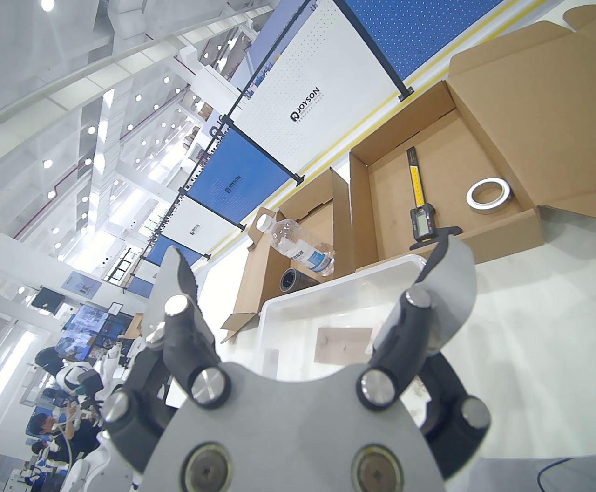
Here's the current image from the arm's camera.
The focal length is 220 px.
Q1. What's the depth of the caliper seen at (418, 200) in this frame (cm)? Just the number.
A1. 36.6

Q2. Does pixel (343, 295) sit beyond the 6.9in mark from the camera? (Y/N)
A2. Y

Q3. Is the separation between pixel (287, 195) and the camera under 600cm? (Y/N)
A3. Y

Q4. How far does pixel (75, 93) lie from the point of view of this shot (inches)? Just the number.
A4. 113.2

